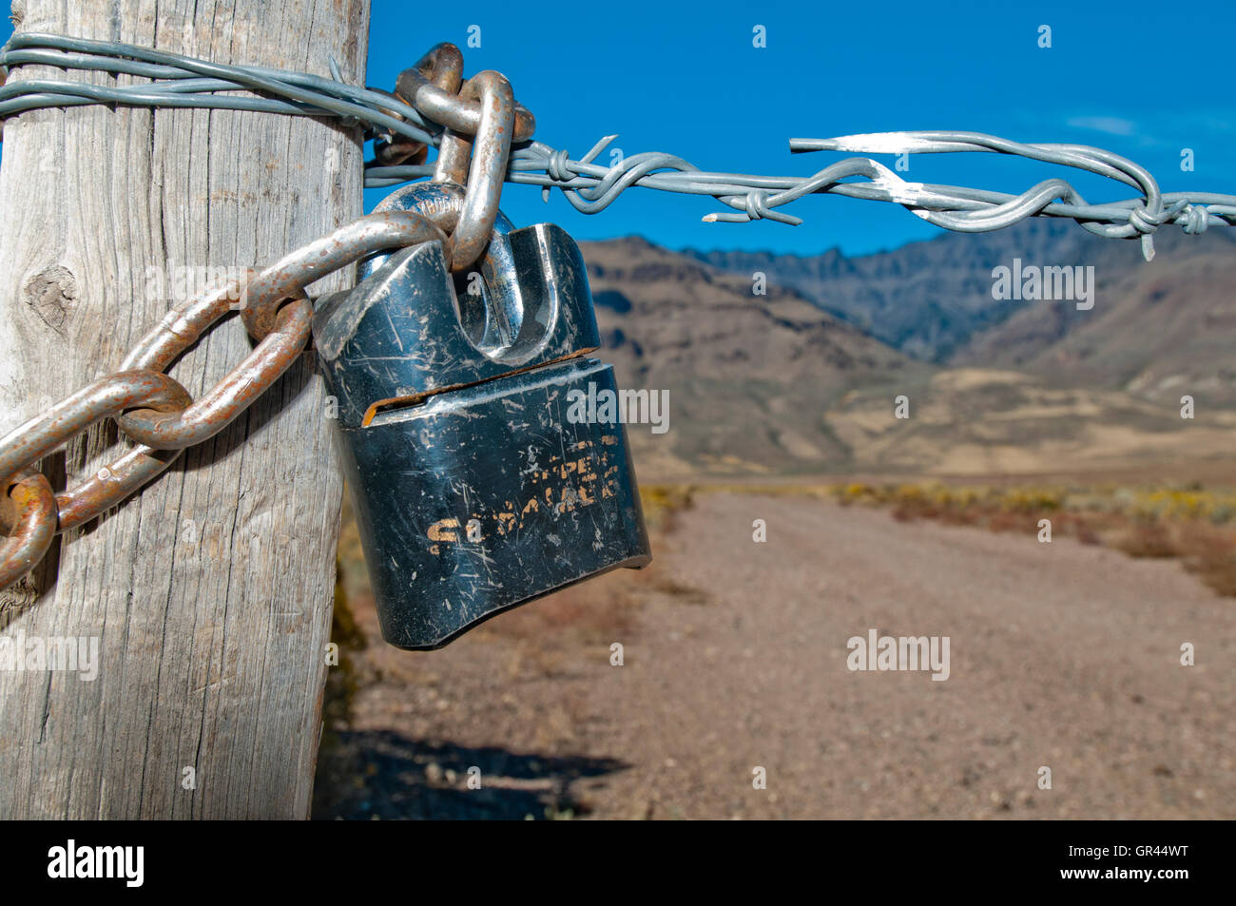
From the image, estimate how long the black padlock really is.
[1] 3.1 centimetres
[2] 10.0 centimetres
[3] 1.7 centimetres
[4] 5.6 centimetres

2

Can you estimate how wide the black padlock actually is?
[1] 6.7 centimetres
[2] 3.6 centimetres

1

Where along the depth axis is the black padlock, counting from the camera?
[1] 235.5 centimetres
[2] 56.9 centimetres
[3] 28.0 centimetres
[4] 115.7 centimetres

3

